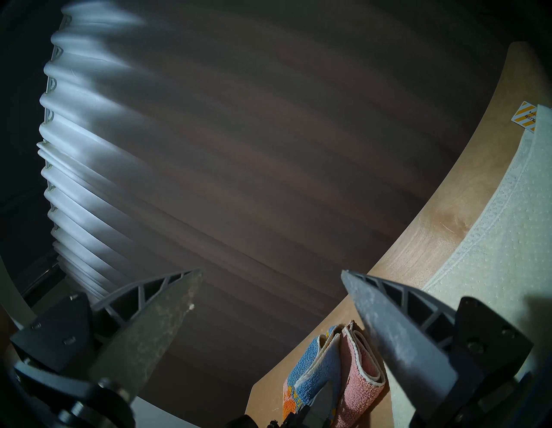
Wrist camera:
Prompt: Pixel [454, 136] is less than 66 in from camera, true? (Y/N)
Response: Y

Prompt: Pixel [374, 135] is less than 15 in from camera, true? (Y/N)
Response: N

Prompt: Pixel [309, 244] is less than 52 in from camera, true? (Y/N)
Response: Y

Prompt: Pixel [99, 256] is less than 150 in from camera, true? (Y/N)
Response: Y

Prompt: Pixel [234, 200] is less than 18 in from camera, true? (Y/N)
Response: N

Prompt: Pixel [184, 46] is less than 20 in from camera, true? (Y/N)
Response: N

